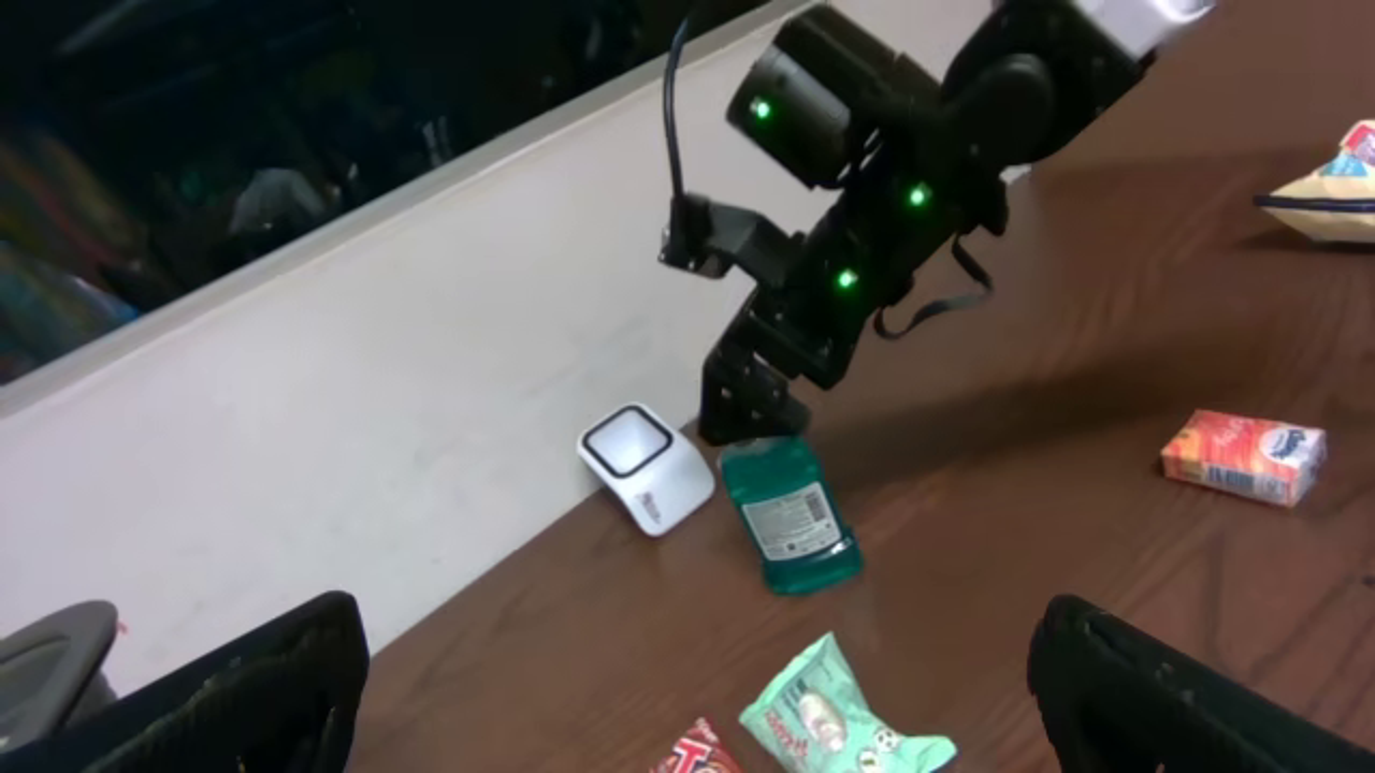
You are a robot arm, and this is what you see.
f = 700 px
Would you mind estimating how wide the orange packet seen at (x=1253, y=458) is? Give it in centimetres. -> About 4.9 centimetres, judging by the image.
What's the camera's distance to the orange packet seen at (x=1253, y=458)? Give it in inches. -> The orange packet seen at (x=1253, y=458) sits about 17.1 inches away.
